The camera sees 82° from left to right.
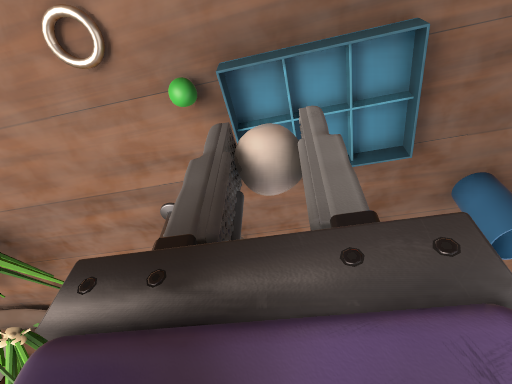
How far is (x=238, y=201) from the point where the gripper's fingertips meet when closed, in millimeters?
39

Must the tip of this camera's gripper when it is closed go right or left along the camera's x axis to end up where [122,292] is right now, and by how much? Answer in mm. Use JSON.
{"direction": "left", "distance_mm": 36}

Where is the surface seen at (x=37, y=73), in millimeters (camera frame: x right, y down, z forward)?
(-268, -145, 363)

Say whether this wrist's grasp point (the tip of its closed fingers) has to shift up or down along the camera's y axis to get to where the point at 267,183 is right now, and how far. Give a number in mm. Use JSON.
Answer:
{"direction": "down", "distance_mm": 23}

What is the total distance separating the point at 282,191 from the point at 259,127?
0.030 meters

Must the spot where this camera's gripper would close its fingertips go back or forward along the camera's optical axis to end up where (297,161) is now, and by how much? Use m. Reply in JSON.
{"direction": "back", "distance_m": 0.026}

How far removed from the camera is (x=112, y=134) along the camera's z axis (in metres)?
0.416

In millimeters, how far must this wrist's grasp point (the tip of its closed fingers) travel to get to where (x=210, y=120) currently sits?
265

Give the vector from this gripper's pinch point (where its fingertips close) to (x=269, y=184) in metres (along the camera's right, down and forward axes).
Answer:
(-0.001, 0.023, -0.025)

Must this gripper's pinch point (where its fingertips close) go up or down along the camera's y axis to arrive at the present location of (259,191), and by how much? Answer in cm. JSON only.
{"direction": "down", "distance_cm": 2.6}

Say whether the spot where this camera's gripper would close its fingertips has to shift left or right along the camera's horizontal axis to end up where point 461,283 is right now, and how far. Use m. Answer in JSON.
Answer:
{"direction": "right", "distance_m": 0.029}

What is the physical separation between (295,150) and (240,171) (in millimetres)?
27

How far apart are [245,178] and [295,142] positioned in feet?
0.089

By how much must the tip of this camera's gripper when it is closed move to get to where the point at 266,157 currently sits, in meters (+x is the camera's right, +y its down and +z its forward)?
(-0.002, 0.012, -0.029)

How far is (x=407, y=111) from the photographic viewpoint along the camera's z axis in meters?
0.374

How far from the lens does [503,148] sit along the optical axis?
1.353 feet

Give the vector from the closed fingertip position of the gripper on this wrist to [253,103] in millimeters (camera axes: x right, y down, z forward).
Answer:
(-10, -86, 225)

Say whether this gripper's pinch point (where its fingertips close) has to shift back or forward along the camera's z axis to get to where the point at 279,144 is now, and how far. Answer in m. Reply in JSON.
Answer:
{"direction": "back", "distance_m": 0.029}

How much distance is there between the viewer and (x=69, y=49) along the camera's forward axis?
344mm

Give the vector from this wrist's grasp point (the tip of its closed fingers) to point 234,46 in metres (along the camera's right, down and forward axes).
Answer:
(-0.031, -0.139, 0.186)
